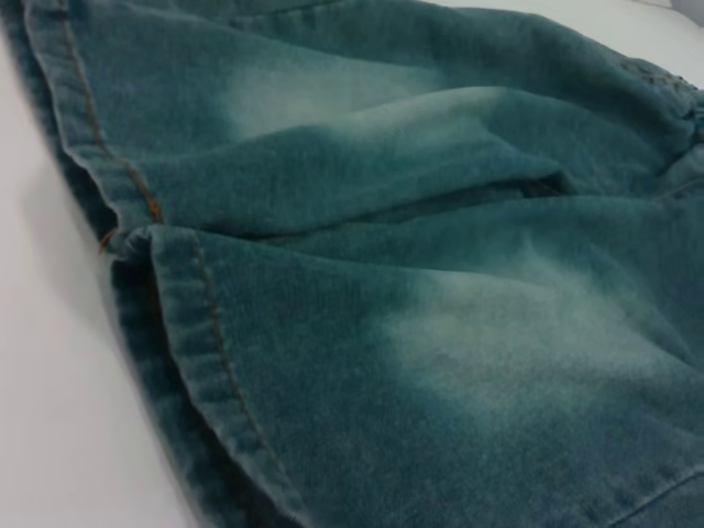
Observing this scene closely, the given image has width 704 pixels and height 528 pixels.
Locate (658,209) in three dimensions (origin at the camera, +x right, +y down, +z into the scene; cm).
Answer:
(19.8, -3.7, 42.8)

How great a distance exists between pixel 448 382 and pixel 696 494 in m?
0.12

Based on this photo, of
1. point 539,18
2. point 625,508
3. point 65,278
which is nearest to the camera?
point 65,278

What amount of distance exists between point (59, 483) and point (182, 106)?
0.18 meters

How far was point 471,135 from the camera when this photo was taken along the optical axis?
0.38m

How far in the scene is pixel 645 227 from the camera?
412mm

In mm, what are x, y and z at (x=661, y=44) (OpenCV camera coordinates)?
(345, -243, 738)

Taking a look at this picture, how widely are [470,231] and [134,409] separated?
0.586 feet

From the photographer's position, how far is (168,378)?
22.2 centimetres

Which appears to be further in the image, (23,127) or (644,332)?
(644,332)

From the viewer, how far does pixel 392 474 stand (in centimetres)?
23.1

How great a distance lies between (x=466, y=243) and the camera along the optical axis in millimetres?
319

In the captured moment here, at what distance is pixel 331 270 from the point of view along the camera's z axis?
0.26 metres

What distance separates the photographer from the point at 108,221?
252 mm

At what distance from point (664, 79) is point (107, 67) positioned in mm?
400

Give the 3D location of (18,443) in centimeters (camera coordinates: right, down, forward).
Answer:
(-9.2, 5.0, 19.0)

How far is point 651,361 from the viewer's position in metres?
0.32

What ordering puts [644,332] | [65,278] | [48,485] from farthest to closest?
[644,332], [65,278], [48,485]

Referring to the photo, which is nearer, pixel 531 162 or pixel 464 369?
pixel 464 369

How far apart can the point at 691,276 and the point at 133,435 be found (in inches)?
13.59

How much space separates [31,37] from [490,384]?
247 mm

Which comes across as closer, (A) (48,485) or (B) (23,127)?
(A) (48,485)

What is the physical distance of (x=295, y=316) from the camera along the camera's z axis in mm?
250
